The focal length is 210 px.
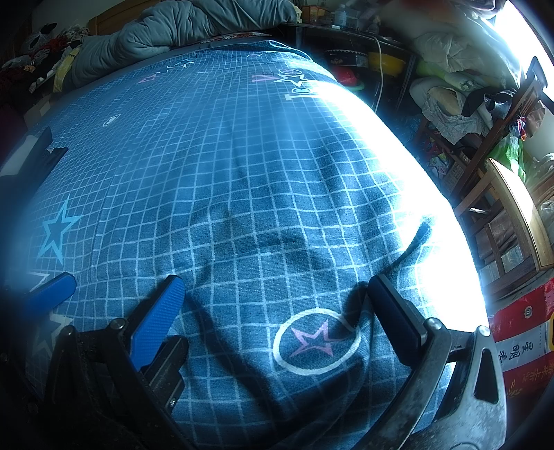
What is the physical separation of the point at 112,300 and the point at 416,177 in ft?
0.702

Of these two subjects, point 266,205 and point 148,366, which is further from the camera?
point 266,205

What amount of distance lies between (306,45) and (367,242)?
1.037m

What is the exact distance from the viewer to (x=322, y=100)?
19.5 centimetres

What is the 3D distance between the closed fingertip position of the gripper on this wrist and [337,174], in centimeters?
7.7

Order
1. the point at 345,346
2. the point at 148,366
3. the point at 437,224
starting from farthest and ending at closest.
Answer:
the point at 437,224, the point at 345,346, the point at 148,366

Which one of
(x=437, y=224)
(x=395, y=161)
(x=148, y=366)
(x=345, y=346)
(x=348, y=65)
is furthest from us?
(x=348, y=65)

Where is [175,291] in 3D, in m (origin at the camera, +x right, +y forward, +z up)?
(-0.049, 0.094, -0.036)

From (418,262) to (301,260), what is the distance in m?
0.067

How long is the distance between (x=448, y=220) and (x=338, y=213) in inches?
3.15

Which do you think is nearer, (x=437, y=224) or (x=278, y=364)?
(x=278, y=364)

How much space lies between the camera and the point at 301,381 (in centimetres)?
7.5

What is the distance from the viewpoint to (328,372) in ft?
0.250

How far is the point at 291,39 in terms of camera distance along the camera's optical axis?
726 mm

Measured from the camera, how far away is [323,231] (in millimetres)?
115

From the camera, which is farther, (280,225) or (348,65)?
(348,65)

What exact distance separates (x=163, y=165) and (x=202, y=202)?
0.062 meters

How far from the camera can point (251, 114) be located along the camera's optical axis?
189 millimetres

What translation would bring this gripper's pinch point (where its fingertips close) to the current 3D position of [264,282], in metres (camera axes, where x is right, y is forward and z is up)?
(-0.006, -0.027, 0.005)

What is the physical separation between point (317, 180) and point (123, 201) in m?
0.142

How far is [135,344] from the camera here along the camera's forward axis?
57mm

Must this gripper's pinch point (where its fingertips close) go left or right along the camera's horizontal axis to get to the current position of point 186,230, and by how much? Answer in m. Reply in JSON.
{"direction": "left", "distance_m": 0.053}

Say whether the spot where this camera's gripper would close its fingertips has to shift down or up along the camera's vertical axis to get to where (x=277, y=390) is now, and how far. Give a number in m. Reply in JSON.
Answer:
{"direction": "down", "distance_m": 0.040}

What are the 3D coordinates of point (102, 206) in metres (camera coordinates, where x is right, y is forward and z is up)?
(-0.136, 0.128, 0.010)

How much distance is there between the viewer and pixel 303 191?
128mm

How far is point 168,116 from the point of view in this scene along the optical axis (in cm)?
21.4

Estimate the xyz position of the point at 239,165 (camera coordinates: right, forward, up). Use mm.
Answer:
(-25, 146, 38)
